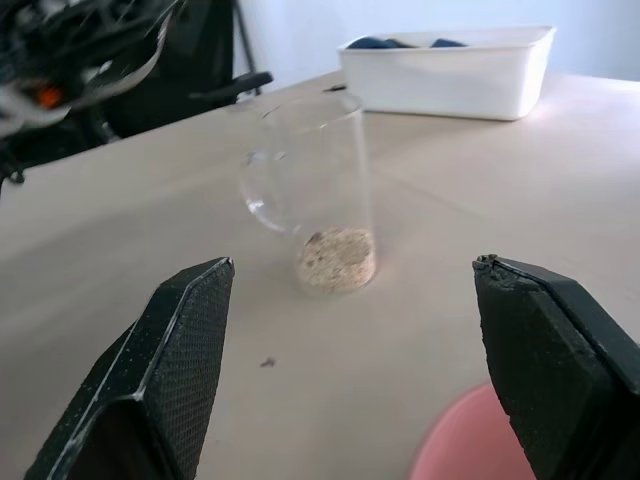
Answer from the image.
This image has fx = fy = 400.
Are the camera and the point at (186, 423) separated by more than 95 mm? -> no
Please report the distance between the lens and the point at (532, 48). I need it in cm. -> 39.9
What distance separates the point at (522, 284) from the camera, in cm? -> 7.5
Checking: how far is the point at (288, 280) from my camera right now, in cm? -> 28.9
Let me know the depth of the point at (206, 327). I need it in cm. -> 7.9
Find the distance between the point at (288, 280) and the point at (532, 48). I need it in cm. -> 34.9
